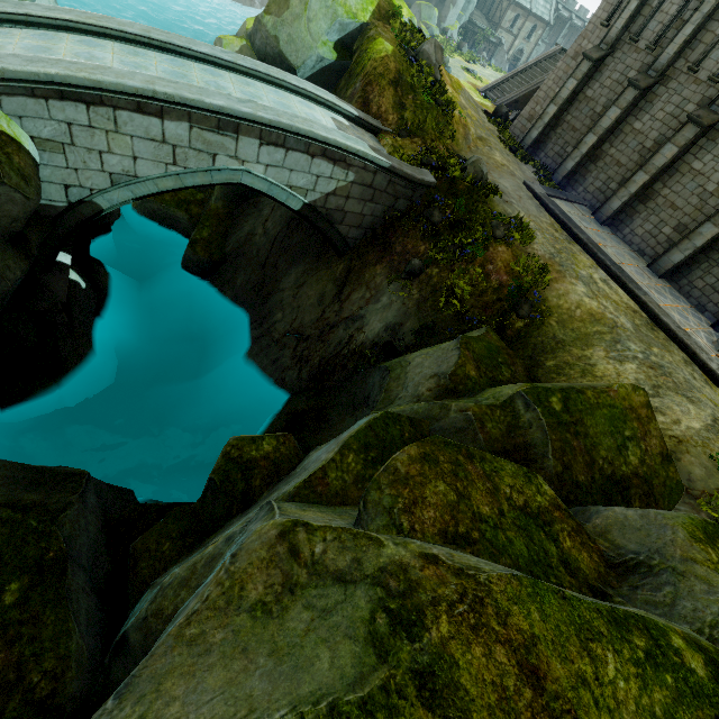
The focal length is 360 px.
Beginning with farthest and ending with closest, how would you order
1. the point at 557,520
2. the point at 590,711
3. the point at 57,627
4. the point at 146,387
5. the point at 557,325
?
the point at 146,387 → the point at 557,325 → the point at 57,627 → the point at 557,520 → the point at 590,711

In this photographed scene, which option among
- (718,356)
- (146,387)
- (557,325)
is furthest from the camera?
(146,387)

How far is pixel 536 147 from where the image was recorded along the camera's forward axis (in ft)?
62.6

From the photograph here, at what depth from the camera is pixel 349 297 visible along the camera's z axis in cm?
1292

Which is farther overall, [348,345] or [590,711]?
[348,345]

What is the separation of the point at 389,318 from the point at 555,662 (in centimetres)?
1023

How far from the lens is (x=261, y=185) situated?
33.0ft

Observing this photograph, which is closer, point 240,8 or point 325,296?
point 325,296

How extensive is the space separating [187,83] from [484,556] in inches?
424

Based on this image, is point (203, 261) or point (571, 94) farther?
point (571, 94)

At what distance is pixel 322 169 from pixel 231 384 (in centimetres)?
861

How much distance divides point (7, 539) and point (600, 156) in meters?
23.3

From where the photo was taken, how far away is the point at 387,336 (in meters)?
12.1

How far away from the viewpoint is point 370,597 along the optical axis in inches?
108

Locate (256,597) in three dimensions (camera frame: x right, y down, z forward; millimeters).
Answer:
(-853, 1971, 2982)

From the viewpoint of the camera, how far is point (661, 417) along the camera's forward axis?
8.13m

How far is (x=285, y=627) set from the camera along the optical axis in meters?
2.71

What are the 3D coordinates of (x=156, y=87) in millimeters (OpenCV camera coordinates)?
(-4268, -5734, 7566)

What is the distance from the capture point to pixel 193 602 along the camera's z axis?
10.2 ft

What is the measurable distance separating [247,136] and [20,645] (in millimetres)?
10487

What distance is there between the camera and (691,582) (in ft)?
13.0

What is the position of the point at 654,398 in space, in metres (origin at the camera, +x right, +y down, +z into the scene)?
(7.09, 0.93, 8.65)

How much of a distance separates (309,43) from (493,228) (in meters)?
9.55
